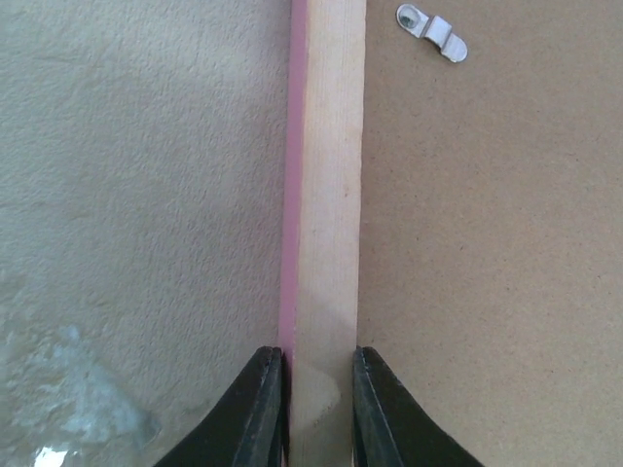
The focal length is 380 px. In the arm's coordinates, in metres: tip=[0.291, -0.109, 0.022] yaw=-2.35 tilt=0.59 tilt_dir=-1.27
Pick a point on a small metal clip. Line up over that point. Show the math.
Small metal clip: pixel (435, 29)
Where the gripper would land: (318, 369)
Error right in the image ≈ 0.042 m
Error up in the image ≈ 0.099 m
Image right, in the arm's axes = (cos(yaw), sin(yaw)) = (cos(-2.35), sin(-2.35)) = (-0.703, -0.711)
Image up, in the arm's axes = (-sin(yaw), cos(yaw)) = (0.711, -0.703)
Move = error right * image right + error up * image up = 0.042 * (-0.703, -0.711) + 0.099 * (0.711, -0.703) = (0.041, -0.099) m
Target = tip + move = (0.291, -0.109) + (0.041, -0.099) = (0.332, -0.208) m
Length of the move = sqrt(0.041^2 + (-0.099)^2) = 0.107 m
Lined up before the move (within 0.02 m)? 0.107 >= 0.02, so no
